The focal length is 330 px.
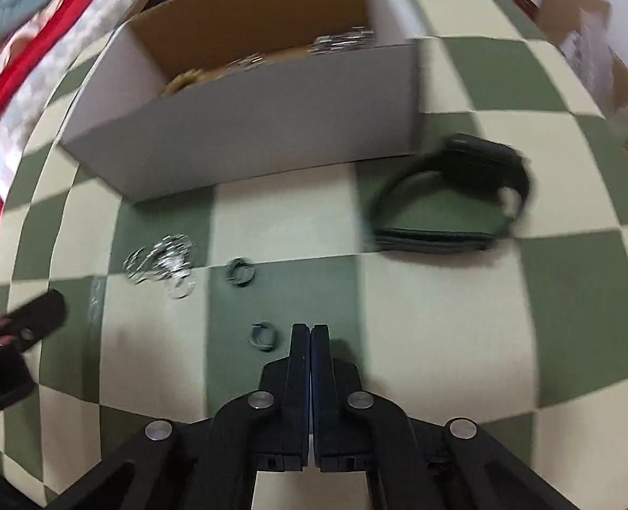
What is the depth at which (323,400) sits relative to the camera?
79 millimetres

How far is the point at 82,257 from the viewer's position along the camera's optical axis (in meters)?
0.19

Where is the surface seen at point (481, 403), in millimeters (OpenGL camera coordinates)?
(71, -63, -116)

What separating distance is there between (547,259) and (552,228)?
1.7 centimetres

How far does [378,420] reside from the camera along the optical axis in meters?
0.07

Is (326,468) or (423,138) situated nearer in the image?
(326,468)

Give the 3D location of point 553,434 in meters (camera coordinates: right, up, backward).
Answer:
(0.108, -0.081, -0.102)

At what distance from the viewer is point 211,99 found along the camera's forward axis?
0.12 metres

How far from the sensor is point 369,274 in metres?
0.14

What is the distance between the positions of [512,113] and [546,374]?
0.477 ft

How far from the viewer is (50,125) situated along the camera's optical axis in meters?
0.27

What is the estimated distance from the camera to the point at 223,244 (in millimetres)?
165

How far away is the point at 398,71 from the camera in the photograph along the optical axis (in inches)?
4.27

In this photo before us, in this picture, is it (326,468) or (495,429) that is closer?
(326,468)

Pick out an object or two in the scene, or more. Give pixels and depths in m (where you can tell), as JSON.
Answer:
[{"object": "black wristwatch", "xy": [449, 203], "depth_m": 0.148}, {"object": "grey cardboard box", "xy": [258, 138], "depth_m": 0.144}, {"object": "silver chain bracelet", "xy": [163, 263]}]

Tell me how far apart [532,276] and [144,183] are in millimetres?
211

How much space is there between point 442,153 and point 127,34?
0.23 meters

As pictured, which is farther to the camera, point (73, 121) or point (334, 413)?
point (73, 121)
